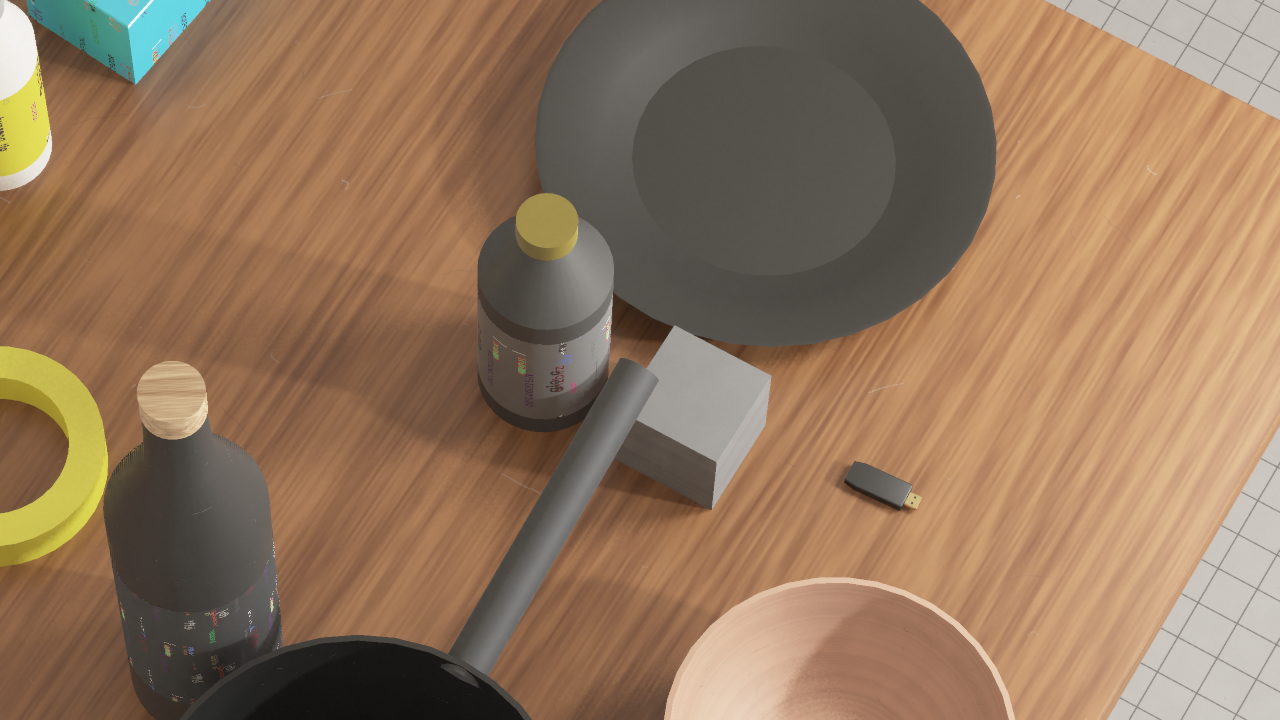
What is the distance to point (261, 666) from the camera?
2154 millimetres

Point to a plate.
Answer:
(770, 159)

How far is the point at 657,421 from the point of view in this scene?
2280mm

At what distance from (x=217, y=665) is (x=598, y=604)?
21.4cm

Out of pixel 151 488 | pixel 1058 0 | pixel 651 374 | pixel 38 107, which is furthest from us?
pixel 1058 0

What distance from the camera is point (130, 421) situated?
2.333m

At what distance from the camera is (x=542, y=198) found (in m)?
2.214

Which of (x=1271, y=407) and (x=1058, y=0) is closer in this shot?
(x=1271, y=407)

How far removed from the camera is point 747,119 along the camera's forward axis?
2.420 metres

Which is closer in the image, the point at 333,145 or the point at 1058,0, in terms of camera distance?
the point at 333,145

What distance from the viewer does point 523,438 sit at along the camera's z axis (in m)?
2.335

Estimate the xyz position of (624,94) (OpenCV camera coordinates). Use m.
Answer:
(-0.008, -0.139, 2.420)

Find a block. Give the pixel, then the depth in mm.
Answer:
[697,418], 2282 mm

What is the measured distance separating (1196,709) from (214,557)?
53.64 inches

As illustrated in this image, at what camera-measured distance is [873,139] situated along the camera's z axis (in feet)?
7.929

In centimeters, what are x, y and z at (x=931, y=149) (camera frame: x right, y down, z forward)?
(15.2, -11.0, 240.8)

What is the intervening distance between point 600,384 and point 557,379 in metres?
0.046

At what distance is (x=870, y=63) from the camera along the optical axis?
2.433 metres

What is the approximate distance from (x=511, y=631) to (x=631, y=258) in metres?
0.277
